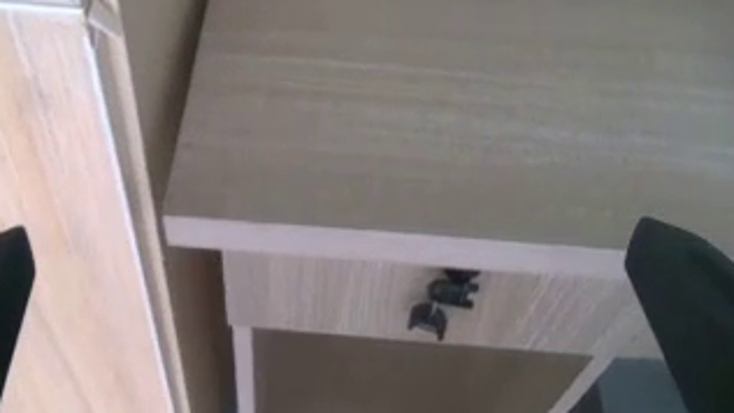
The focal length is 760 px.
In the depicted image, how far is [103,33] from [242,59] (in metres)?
0.14

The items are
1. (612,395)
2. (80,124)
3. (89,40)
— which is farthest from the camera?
(612,395)

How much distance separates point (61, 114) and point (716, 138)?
0.39m

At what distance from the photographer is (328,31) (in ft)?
1.73

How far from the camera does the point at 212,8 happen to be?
53.0 centimetres

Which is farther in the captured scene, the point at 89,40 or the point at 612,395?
the point at 612,395

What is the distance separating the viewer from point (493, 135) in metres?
0.49

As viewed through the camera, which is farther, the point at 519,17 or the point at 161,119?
the point at 519,17

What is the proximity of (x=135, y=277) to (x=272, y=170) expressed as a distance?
14.7 cm

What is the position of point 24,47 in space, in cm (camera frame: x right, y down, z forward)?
(-16.8, -7.8, 36.7)

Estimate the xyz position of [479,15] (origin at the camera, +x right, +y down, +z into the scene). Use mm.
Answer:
(74, -129, 558)

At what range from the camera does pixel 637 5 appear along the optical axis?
585mm

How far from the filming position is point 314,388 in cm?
98.5

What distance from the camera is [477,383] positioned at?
97.1 cm

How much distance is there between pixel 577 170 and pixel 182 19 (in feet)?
0.87

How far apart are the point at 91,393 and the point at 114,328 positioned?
0.463ft

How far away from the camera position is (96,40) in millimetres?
368

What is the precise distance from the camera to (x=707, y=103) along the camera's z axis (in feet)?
1.74

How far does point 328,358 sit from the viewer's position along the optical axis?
3.300 ft

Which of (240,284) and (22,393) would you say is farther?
(22,393)

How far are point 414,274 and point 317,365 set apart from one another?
0.55 meters

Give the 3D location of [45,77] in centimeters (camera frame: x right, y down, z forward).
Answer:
(-16.3, -6.6, 38.2)

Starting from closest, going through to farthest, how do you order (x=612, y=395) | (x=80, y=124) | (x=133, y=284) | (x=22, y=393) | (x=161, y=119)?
(x=80, y=124)
(x=161, y=119)
(x=133, y=284)
(x=22, y=393)
(x=612, y=395)
